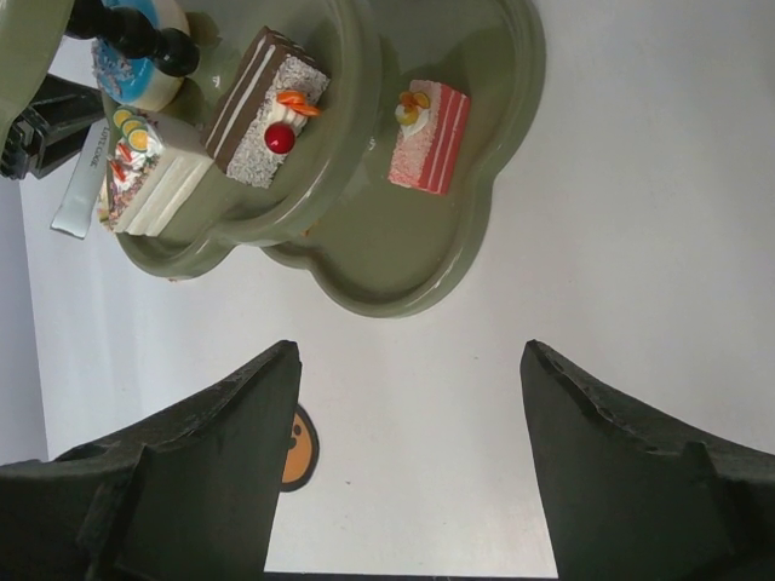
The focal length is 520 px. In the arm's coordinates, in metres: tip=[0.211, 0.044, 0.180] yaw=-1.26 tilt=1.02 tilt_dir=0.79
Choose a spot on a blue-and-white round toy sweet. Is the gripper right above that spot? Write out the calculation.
Blue-and-white round toy sweet: pixel (135, 84)
Where the gripper would land: (598, 313)
Gap right in the picture ≈ -0.209 m
Gap up in the picture ≈ 0.126 m
Picture right, in the arm's axes = (cos(yaw), sin(yaw)) = (cos(-1.26), sin(-1.26)) = (0.306, -0.952)
Picture up, in the arm's axes = (-sin(yaw), cos(yaw)) = (0.952, 0.306)
Move = gap right × picture right + gap up × picture up = -0.209 × (0.306, -0.952) + 0.126 × (0.952, 0.306) = (0.056, 0.238) m
Target = tip + move = (0.211, 0.044) + (0.056, 0.238) = (0.267, 0.282) m
Length of the move = √(0.056² + 0.238²) = 0.244 m
Lined up (within 0.02 m)? 0.244 ≥ 0.02, so no
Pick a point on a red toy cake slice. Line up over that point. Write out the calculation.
Red toy cake slice: pixel (431, 111)
Where the gripper would land: (598, 313)
Gap right in the picture ≈ -0.092 m
Gap up in the picture ≈ 0.119 m
Picture right, in the arm's axes = (cos(yaw), sin(yaw)) = (cos(-1.26), sin(-1.26)) = (0.306, -0.952)
Picture up, in the arm's axes = (-sin(yaw), cos(yaw)) = (0.952, 0.306)
Move = gap right × picture right + gap up × picture up = -0.092 × (0.306, -0.952) + 0.119 × (0.952, 0.306) = (0.085, 0.124) m
Target = tip + move = (0.211, 0.044) + (0.085, 0.124) = (0.296, 0.168) m
Length of the move = √(0.085² + 0.124²) = 0.150 m
Lined up before moving (within 0.02 m)? 0.150 ≥ 0.02, so no
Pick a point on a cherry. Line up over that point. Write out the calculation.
Cherry: pixel (281, 138)
Where the gripper would land: (598, 313)
Gap right in the picture ≈ -0.091 m
Gap up in the picture ≈ 0.079 m
Picture right, in the arm's axes = (cos(yaw), sin(yaw)) = (cos(-1.26), sin(-1.26)) = (0.306, -0.952)
Picture up, in the arm's axes = (-sin(yaw), cos(yaw)) = (0.952, 0.306)
Move = gap right × picture right + gap up × picture up = -0.091 × (0.306, -0.952) + 0.079 × (0.952, 0.306) = (0.047, 0.111) m
Target = tip + move = (0.211, 0.044) + (0.047, 0.111) = (0.258, 0.155) m
Length of the move = √(0.047² + 0.111²) = 0.121 m
Lined up before moving (within 0.02 m)? 0.121 ≥ 0.02, so no
